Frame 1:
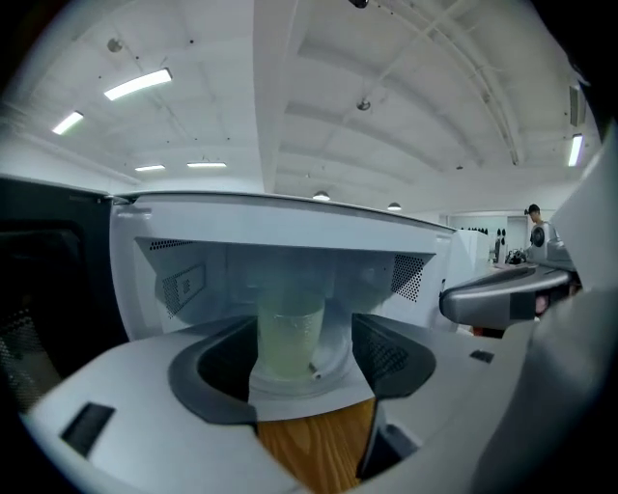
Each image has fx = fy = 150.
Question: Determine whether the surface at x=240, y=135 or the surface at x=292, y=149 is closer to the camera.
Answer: The surface at x=240, y=135.

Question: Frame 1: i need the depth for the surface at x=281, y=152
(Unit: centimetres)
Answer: 456 centimetres.

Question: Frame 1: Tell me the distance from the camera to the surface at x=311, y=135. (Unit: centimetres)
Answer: 369 centimetres.

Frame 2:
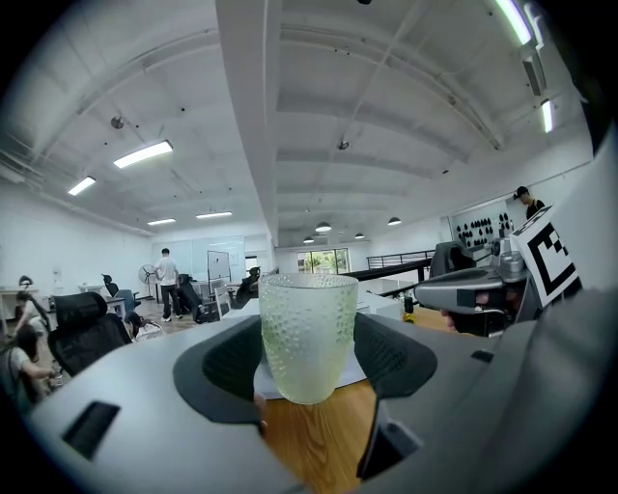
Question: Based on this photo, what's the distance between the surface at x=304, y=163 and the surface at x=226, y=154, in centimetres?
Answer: 217 centimetres.

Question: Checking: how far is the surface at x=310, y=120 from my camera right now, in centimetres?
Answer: 258 centimetres.

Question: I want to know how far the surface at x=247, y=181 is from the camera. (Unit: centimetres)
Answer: 448 centimetres.

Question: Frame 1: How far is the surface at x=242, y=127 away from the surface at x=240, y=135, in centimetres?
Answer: 37 centimetres.

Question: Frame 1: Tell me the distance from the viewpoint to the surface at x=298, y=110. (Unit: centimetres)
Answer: 277 centimetres.

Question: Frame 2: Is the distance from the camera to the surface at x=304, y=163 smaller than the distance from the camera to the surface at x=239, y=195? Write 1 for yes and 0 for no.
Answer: 1

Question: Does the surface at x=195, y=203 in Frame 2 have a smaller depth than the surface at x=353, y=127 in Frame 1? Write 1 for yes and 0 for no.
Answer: 0

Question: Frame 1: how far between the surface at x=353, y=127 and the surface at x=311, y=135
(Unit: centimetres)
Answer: 123 centimetres.

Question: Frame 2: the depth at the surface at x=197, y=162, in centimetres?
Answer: 301 centimetres.

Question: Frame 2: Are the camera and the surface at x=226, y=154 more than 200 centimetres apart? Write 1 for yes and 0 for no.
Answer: 1

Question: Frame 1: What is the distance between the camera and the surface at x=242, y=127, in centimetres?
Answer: 328 centimetres.

